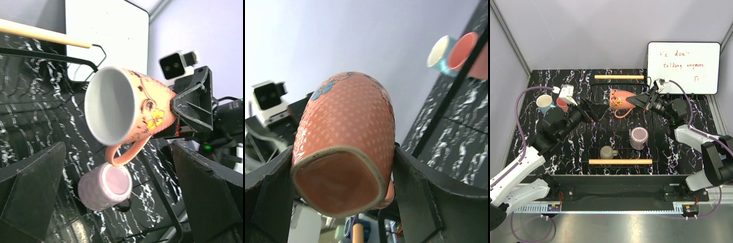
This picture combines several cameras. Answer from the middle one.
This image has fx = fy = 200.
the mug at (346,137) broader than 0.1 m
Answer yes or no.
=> No.
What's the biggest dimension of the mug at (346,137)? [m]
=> 0.107 m.
